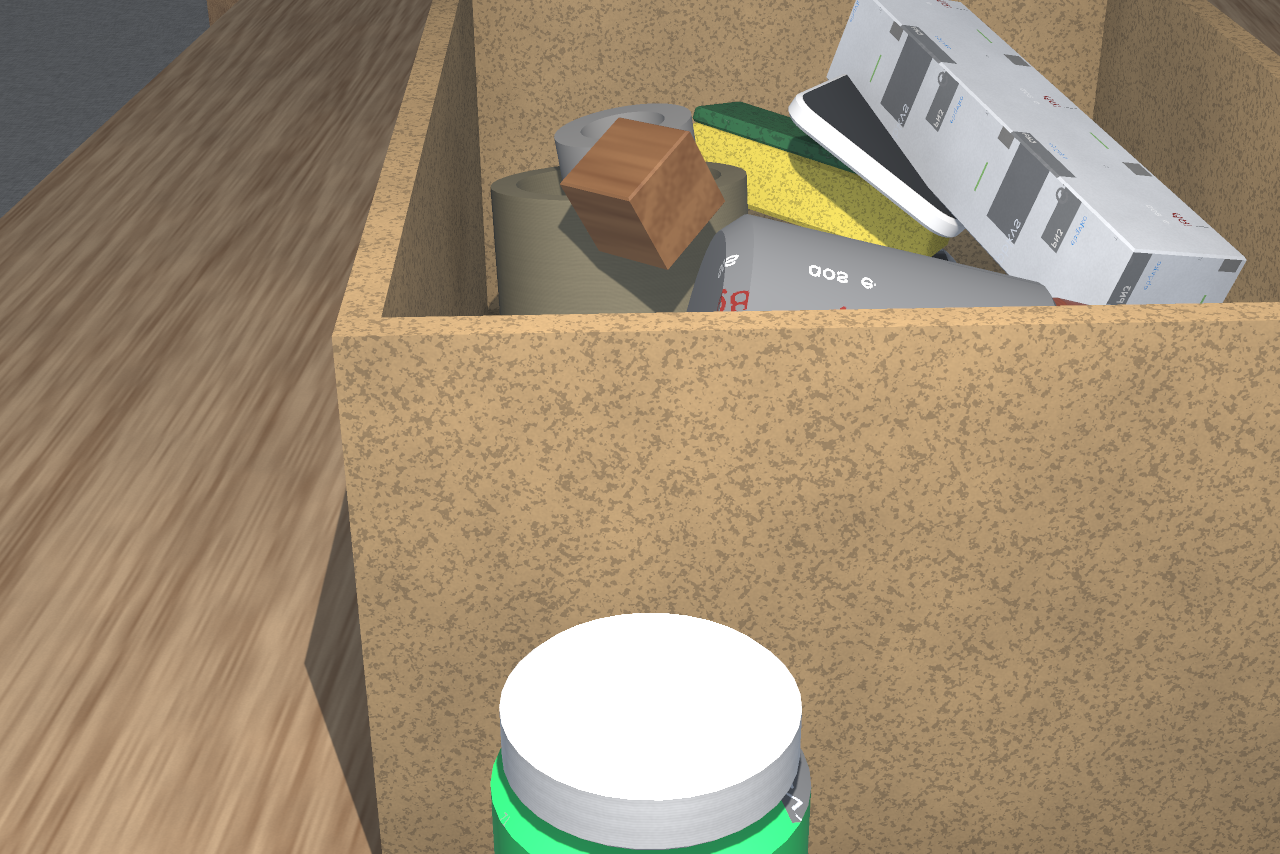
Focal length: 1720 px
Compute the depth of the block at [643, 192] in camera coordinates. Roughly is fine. 54 cm
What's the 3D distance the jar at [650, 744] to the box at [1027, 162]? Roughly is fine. 32 cm
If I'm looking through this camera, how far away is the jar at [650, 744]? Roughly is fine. 31 cm
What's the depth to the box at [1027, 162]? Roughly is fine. 57 cm
